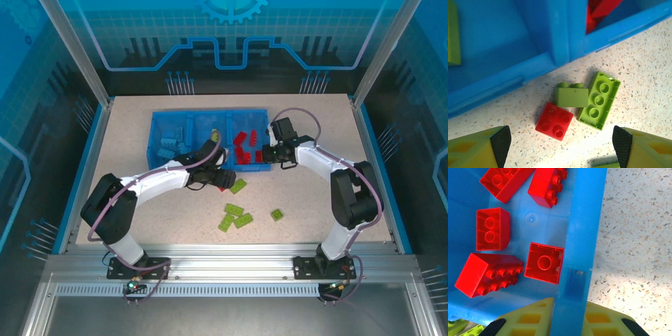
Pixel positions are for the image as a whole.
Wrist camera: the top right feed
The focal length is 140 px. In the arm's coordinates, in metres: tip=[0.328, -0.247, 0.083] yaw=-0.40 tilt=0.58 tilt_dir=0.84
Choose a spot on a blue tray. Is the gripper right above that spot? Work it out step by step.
Blue tray: at (552, 31)
Spot straight below the gripper: (552, 120)
Gap right in the picture ≈ -0.007 m
Gap up in the picture ≈ 0.066 m
Picture right, in the arm's axes = (cos(yaw), sin(yaw)) = (cos(-0.40), sin(-0.40)) = (0.921, -0.389)
Picture up, in the arm's axes = (-sin(yaw), cos(yaw)) = (0.389, 0.921)
Move = gap right × picture right + gap up × picture up = -0.007 × (0.921, -0.389) + 0.066 × (0.389, 0.921) = (0.019, 0.064) m
Target = tip + move = (0.328, -0.247) + (0.019, 0.064) = (0.347, -0.183) m
Length of the move = √(0.019² + 0.064²) = 0.067 m
Lined up (within 0.02 m)? 0.067 ≥ 0.02, so no
